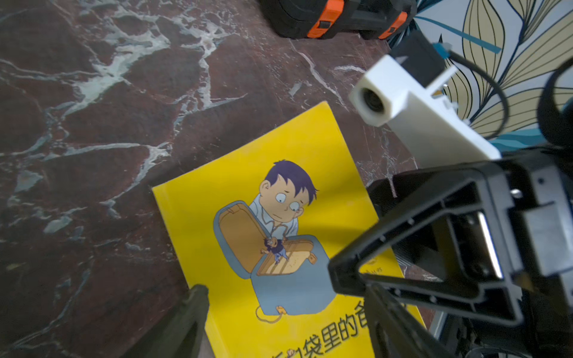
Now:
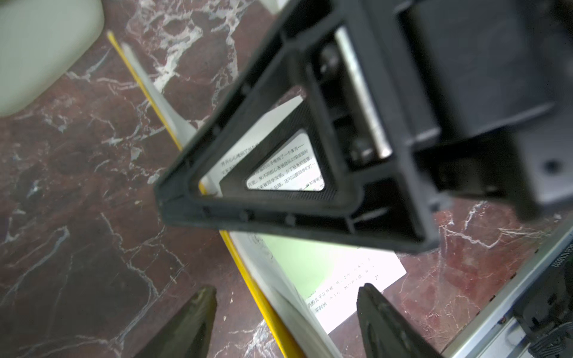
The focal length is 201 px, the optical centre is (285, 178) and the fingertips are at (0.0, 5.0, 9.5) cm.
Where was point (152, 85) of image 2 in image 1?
[82, 84]
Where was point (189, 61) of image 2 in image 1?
[148, 70]
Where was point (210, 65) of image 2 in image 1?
[176, 82]
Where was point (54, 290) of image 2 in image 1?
out of view
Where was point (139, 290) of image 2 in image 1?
out of view
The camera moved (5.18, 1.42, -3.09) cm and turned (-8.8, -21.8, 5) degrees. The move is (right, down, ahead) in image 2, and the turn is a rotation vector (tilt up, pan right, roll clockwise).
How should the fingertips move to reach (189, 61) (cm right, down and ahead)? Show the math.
Same point in image 1: (148, 70)
Lens distortion: small
With the camera's turn undone = (148, 70) rotated by (8.8, 21.8, -5) degrees = (225, 58)
Disparity in x = 225 - 189 = 36 px
Pixels from centre = 225 - 285 = -60 px
Depth = (focal length * move right - pixels from centre * move ahead) / disparity = (201 * 5.18 - (-60) * (-3.09)) / 36 = (1041.18 - 185.4) / 36 = 855.78 / 36 = 23.8 cm
Right of the camera ≈ -11.4 cm
Down from the camera ≈ -13.1 cm
From the fingertips = (right, down, depth) - fingertips = (-11.4, -13.1, 23.8) - (0.0, 5.0, 9.5) = (-11.4, -18.1, 14.3) cm
Is that point where the fingertips would close? no
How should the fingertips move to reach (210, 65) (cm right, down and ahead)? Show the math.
Same point in image 1: (176, 82)
Lens distortion: small
With the camera's turn undone = (176, 82) rotated by (8.8, 21.8, -5) degrees = (248, 63)
Disparity in x = 248 - 210 = 38 px
Pixels from centre = 248 - 285 = -37 px
Depth = (focal length * move right - pixels from centre * move ahead) / disparity = (201 * 5.18 - (-37) * (-3.09)) / 38 = (1041.18 - 114.33) / 38 = 926.85 / 38 = 24.4 cm
Right of the camera ≈ -9.2 cm
Down from the camera ≈ -12.9 cm
From the fingertips = (right, down, depth) - fingertips = (-9.2, -12.9, 24.4) - (0.0, 5.0, 9.5) = (-9.2, -17.9, 14.9) cm
Is that point where the fingertips would close? no
